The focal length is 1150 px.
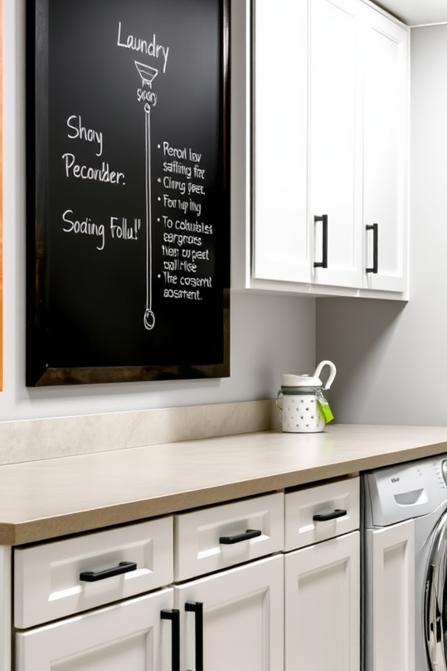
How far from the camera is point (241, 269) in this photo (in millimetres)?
3098

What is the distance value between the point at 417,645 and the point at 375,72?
6.05 ft

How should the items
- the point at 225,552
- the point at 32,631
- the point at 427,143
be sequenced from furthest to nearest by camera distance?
the point at 427,143, the point at 225,552, the point at 32,631

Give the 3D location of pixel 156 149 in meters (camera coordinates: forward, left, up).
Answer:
(2.87, 0.17, 0.46)

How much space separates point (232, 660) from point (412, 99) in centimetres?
245

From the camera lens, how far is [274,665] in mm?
2320

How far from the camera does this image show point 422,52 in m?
4.03

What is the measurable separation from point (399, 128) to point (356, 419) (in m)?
1.03

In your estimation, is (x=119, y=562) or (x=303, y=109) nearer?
(x=119, y=562)

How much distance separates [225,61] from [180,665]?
1721 millimetres

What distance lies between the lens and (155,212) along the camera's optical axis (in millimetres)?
2863

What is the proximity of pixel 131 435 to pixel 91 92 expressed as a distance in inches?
33.2

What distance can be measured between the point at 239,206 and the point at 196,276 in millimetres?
227

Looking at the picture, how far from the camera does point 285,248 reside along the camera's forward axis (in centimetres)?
323

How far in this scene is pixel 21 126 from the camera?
2.46 m

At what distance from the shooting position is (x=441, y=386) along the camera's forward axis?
3947 millimetres

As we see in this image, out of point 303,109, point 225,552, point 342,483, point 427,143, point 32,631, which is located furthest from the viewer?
point 427,143

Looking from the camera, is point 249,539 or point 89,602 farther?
point 249,539

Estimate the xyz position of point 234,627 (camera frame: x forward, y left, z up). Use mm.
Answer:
(2178, -21, -554)

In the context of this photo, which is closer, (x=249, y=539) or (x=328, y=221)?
(x=249, y=539)

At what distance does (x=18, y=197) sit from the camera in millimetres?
2445

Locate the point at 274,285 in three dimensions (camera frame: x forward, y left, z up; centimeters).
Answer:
(319, -14, 14)

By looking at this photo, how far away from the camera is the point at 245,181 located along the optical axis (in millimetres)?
3085
